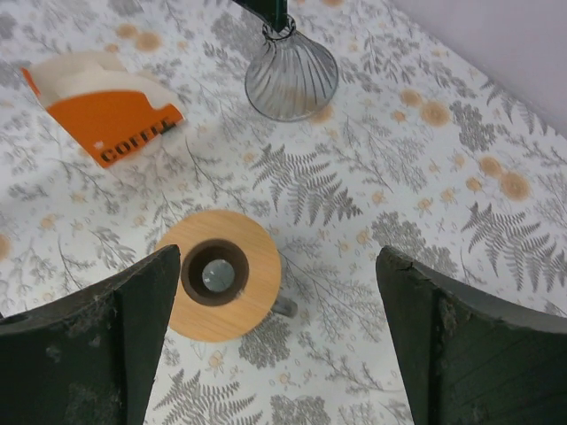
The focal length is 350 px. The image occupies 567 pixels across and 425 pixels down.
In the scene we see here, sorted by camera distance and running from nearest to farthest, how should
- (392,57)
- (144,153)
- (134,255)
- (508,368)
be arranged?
(508,368)
(134,255)
(144,153)
(392,57)

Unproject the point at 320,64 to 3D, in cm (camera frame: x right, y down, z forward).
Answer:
(4.1, -16.2, 37.5)

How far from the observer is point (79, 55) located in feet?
1.264

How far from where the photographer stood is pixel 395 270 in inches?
5.01

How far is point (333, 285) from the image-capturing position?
0.419m

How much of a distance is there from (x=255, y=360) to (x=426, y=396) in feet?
1.043

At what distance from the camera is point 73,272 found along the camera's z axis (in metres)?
0.414

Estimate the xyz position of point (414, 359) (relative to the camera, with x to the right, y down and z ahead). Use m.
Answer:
(0.042, 0.047, 0.110)

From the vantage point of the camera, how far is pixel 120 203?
1.456ft

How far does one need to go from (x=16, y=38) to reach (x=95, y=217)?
1.074 feet

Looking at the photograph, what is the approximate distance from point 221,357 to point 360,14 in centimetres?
54.7

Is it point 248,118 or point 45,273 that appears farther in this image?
point 248,118

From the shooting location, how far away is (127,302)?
0.099 m

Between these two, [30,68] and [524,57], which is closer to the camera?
[30,68]

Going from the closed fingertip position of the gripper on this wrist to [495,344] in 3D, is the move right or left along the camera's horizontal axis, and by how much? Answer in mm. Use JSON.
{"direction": "right", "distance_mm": 45}

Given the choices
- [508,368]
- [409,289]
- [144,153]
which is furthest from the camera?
[144,153]

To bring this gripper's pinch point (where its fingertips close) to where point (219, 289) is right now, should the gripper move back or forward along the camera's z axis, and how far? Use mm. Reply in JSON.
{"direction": "forward", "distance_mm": 180}

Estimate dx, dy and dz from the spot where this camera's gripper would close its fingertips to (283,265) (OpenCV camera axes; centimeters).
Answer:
(0.4, 4.5, 27.5)

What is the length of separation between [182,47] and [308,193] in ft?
0.989

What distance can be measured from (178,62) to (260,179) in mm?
227

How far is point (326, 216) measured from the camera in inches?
17.56

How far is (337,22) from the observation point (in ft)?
1.800

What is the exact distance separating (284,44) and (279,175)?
0.559 feet

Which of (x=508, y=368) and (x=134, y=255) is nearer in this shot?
(x=508, y=368)

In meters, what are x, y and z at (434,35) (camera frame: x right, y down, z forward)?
(0.242, -0.282, 0.546)

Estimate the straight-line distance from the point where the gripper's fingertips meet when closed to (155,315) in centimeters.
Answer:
5.4

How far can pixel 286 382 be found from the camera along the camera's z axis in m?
0.383
